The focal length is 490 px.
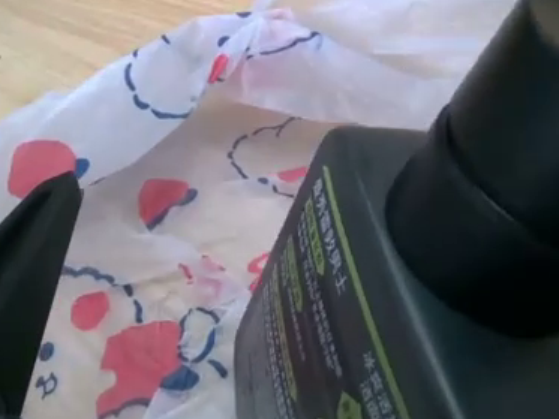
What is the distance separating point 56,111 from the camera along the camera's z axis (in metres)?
0.176

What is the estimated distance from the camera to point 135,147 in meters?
0.191

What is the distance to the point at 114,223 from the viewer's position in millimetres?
212

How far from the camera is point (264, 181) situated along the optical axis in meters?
0.214

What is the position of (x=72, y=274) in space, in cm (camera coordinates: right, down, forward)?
(-8.7, 2.8, 20.0)

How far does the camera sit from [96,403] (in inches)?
6.72

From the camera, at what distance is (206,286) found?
0.196 meters

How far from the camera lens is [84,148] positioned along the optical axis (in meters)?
0.182

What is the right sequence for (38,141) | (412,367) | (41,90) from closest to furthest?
(412,367), (38,141), (41,90)

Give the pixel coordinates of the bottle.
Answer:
(360,356)

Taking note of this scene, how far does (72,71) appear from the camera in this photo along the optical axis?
0.996 feet

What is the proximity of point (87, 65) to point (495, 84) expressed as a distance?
298mm

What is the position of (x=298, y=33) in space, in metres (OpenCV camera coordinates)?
(0.007, -0.068, 0.190)

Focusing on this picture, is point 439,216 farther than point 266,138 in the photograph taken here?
No

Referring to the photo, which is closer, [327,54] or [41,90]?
[327,54]

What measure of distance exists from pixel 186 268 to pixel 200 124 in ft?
0.209

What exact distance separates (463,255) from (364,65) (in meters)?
0.145

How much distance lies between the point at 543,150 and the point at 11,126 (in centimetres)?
16.9
